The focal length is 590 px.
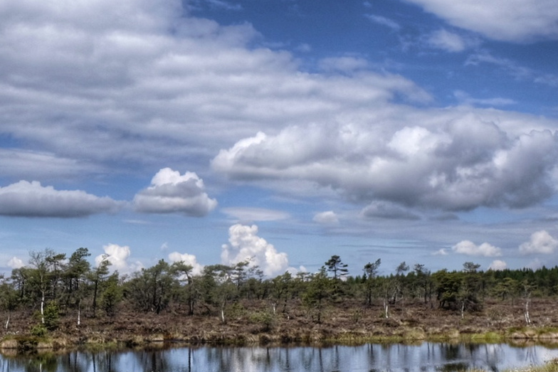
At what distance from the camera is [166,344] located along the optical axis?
66.2m

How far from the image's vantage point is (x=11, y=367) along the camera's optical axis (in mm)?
45591

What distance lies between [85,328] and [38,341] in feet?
42.0

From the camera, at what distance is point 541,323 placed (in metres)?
84.8

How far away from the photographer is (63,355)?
54693mm

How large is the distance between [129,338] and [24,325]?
716 inches

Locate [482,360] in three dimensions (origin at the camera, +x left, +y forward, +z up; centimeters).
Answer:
(-1536, 5103, -1348)

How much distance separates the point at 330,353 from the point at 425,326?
2635cm

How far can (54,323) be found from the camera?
2859 inches

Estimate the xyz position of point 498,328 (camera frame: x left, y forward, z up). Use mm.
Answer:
(-25443, 77910, -16831)

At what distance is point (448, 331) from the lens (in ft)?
250

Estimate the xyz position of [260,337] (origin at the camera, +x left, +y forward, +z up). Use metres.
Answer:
(2.68, 69.61, -17.18)

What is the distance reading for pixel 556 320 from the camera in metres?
88.3

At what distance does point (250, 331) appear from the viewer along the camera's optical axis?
73961 mm

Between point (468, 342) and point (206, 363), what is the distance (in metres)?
31.0

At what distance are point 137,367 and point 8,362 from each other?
12.3m

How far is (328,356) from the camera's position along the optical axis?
55.5 m

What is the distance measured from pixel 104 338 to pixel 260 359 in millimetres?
21418
